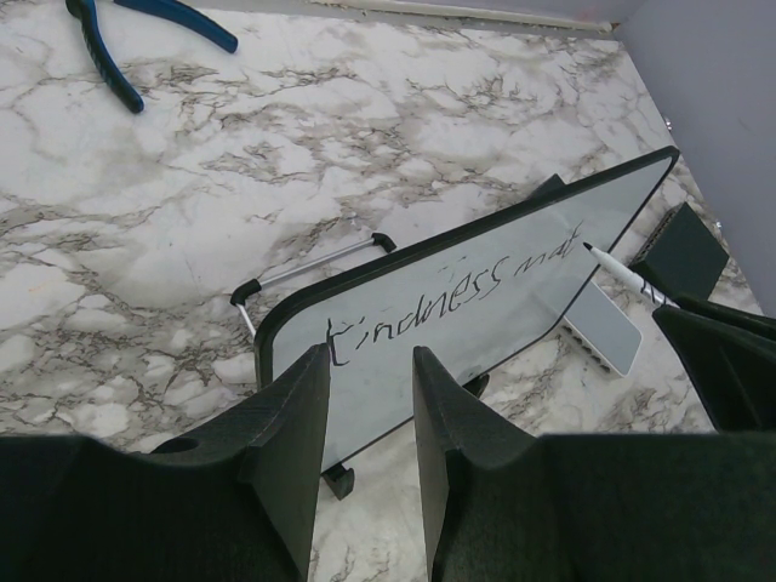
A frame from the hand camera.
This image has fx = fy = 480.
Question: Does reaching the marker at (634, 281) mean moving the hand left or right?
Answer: Right.

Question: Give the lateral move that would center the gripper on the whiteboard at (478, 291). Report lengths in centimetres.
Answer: 6 cm to the right.

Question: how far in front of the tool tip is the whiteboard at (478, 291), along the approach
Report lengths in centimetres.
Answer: 9 cm.

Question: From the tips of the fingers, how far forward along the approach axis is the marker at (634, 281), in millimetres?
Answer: 113 mm.

